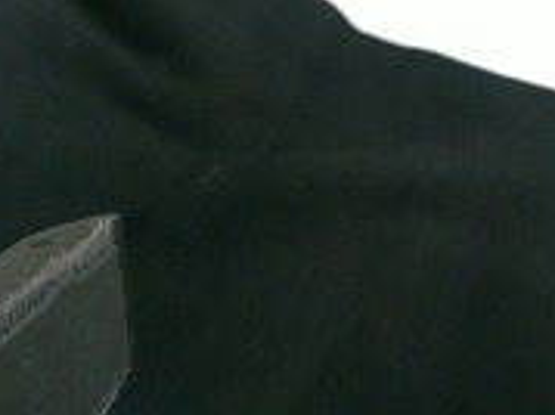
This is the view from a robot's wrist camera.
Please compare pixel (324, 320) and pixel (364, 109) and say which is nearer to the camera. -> pixel (324, 320)
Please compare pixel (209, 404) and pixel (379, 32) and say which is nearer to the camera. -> pixel (209, 404)
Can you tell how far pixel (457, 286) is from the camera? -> 199 millimeters
